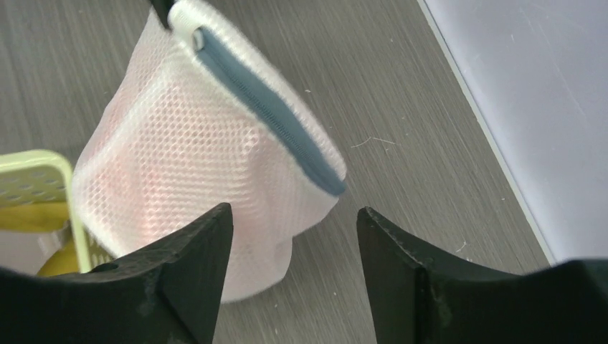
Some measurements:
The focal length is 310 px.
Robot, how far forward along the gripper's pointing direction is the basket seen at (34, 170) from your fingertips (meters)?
~0.044 m

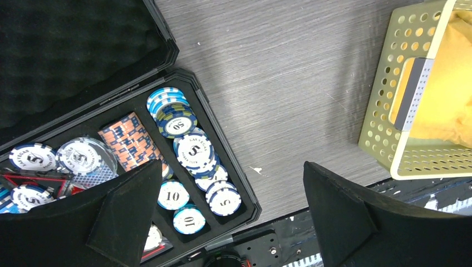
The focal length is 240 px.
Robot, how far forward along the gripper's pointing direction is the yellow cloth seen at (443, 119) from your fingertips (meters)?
~0.148 m

